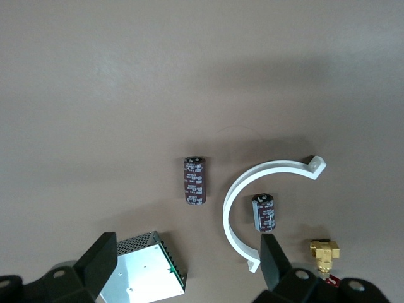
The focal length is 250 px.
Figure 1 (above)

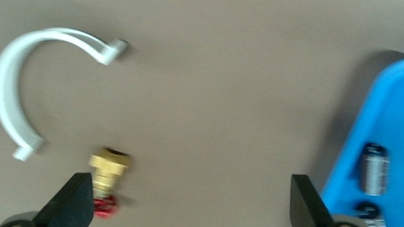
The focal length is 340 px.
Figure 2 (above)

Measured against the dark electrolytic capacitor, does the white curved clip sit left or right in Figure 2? left
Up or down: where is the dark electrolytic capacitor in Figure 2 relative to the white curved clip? down
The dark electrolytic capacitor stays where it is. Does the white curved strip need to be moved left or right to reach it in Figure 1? left
